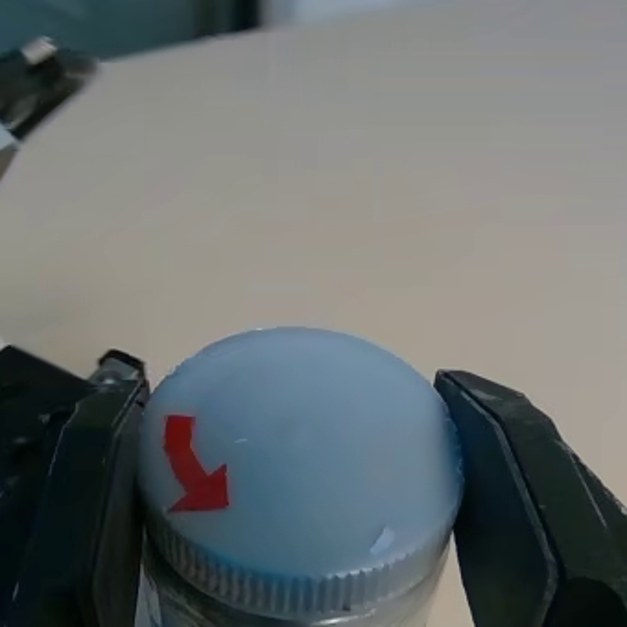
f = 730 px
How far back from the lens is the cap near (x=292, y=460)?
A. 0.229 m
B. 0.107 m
B
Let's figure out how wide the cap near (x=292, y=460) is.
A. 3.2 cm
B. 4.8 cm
B
